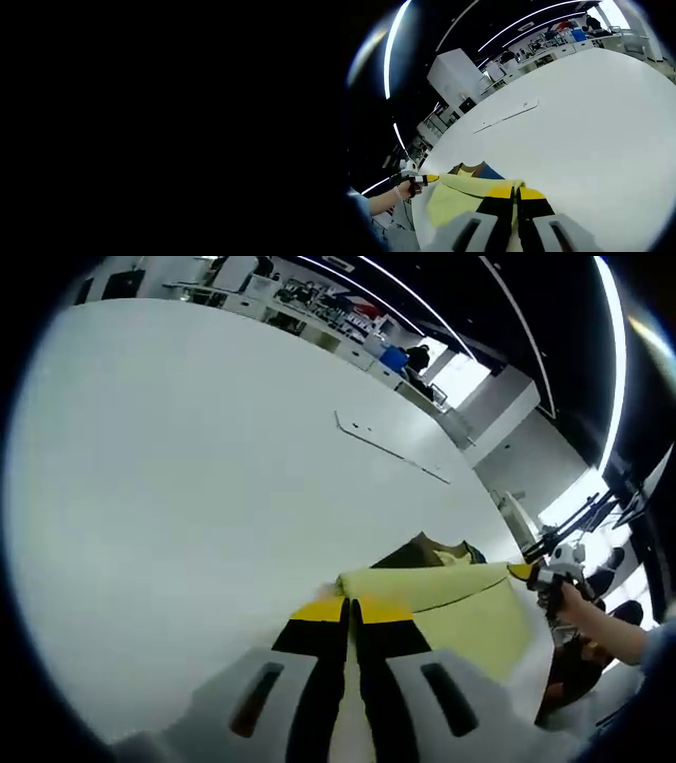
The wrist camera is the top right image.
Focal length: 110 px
Q1. From this vantage point, how far off is the surface at x=596, y=181 in m?
A1. 0.09

Q2. From the viewpoint of this shot, is the garment at x=457, y=197 under 0.1 m away?
A2. no

Q3. The surface at x=585, y=64 — depth in m?
A3. 0.31

Q4. As seen in the photo, which lies farther from the camera: the surface at x=485, y=83 or the surface at x=506, y=190?
A4. surface at x=485, y=83

Q5. How much distance separates the camera from the surface at x=460, y=70 in m?
A5. 2.32

Q6. Tell me the distance from the viewpoint to the surface at x=439, y=84. (Unit: m)
A6. 2.39

Q7. Say the depth of the surface at x=469, y=77. (Unit: m)
A7. 2.51

Q8. How much distance lies between the surface at x=460, y=70 and the garment at x=457, y=197, point to point in m?
A8. 3.10

